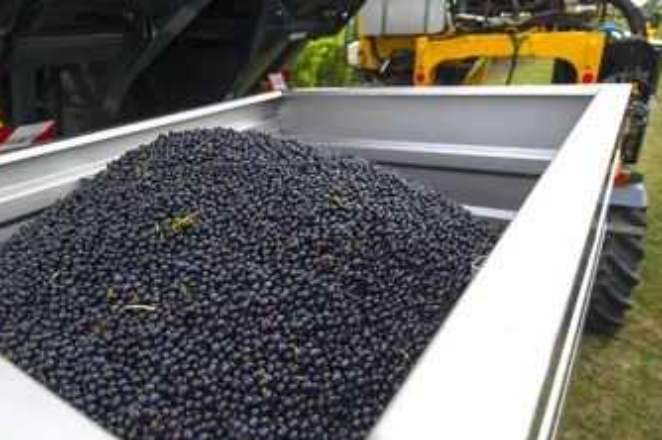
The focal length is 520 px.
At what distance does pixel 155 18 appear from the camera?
7.05 feet

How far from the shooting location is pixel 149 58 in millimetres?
2233

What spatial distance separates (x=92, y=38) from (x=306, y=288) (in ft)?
4.75

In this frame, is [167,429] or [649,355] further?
[649,355]

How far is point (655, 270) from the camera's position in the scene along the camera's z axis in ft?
11.9

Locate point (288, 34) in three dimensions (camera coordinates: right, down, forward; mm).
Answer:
(-264, -1062, 2975)

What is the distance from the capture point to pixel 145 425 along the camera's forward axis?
0.89m

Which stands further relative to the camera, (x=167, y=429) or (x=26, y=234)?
(x=26, y=234)

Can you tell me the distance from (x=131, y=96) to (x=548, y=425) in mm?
3042

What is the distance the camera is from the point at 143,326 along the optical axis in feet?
3.38

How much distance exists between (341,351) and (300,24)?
2.57 m

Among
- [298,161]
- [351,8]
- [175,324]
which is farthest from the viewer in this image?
[351,8]

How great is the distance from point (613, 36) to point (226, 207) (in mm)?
2861

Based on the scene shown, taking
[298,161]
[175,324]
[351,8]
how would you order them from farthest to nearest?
1. [351,8]
2. [298,161]
3. [175,324]

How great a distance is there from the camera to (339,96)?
2329 mm

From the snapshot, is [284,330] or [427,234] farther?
[427,234]

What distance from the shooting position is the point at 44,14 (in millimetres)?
1585

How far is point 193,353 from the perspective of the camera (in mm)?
1005

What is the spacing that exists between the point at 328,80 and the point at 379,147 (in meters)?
5.25

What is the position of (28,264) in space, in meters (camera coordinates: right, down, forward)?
(-0.75, 0.11, 1.19)

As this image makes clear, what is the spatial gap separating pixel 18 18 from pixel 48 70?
90 cm

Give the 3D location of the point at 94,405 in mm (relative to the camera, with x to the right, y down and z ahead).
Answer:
(-435, 339, 892)

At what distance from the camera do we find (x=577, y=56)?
3.16m
